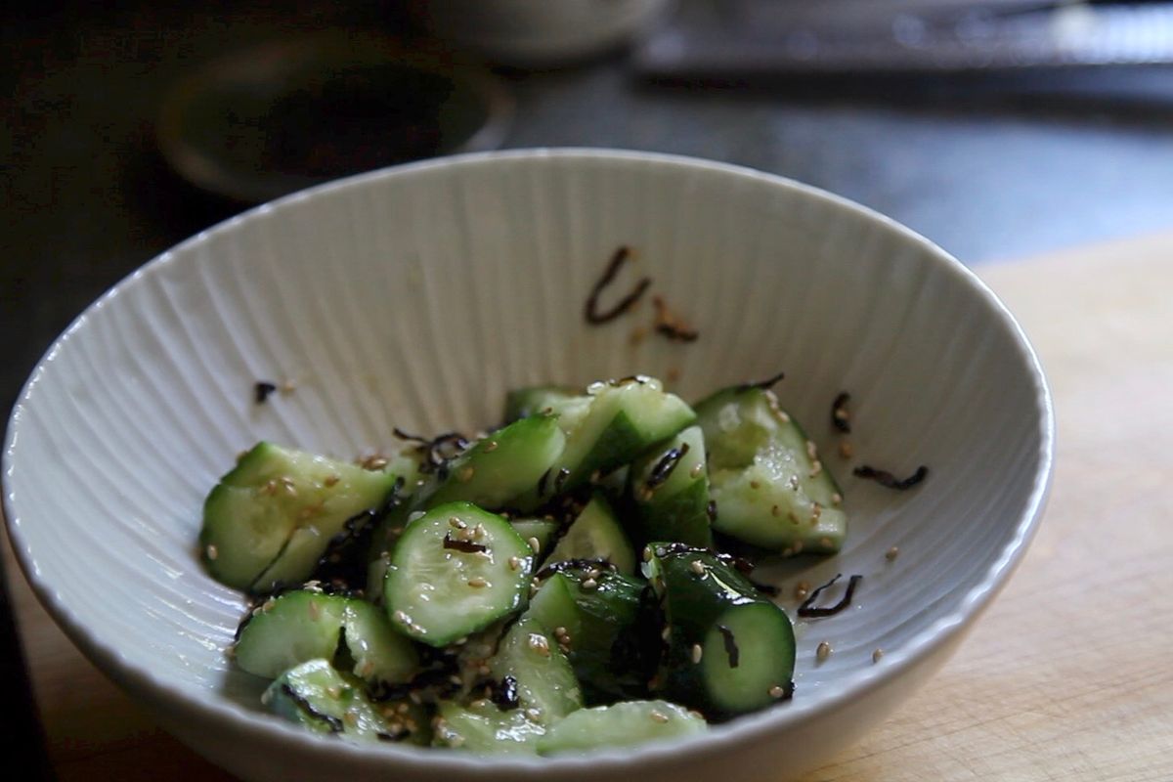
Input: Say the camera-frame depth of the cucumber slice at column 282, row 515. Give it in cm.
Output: 30.7
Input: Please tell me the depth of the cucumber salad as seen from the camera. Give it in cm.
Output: 28.5
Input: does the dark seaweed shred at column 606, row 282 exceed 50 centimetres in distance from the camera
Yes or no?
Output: No
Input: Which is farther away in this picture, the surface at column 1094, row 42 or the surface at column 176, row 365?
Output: surface at column 1094, row 42
